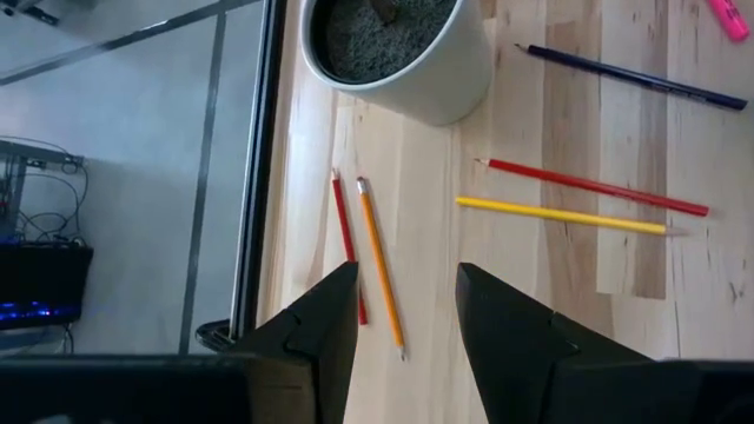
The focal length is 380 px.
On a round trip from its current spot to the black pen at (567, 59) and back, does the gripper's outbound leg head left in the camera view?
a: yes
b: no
b
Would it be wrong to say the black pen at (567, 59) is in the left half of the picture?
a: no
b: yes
b
